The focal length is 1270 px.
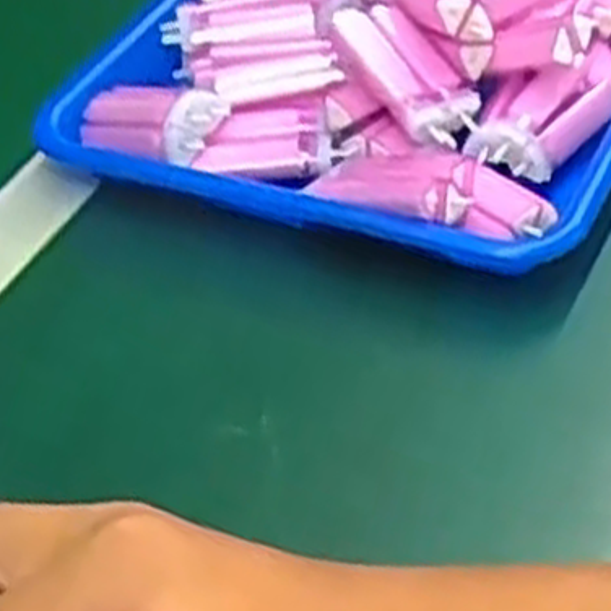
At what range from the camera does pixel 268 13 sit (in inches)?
23.28

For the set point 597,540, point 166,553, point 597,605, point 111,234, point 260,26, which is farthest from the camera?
point 260,26

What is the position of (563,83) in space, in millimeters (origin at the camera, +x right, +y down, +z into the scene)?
(111, -94, 552)

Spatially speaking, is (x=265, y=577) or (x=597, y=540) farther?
(x=597, y=540)

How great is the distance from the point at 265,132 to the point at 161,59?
82 millimetres

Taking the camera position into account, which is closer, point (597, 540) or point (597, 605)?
point (597, 605)

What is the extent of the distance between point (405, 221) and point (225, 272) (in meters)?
0.07

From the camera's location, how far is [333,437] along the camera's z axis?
446 mm

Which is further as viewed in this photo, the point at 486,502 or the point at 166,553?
the point at 486,502

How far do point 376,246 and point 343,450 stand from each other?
92 mm

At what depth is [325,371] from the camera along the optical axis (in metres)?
0.47

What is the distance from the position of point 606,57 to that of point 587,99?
34 millimetres

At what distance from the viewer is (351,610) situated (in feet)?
0.95

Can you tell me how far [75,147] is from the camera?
1.813 ft

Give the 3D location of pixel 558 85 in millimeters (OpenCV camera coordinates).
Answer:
(108, -93, 550)

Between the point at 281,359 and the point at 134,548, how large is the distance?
20.6 cm

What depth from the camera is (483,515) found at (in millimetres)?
419

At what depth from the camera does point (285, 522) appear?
1.434ft

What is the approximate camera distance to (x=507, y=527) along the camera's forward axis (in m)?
0.42

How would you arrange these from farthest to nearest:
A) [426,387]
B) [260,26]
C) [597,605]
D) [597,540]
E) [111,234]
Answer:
[260,26], [111,234], [426,387], [597,540], [597,605]

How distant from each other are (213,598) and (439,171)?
0.26 meters

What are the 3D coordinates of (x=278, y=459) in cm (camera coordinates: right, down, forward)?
(-1.0, 5.4, 44.6)

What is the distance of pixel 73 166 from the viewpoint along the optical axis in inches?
21.80
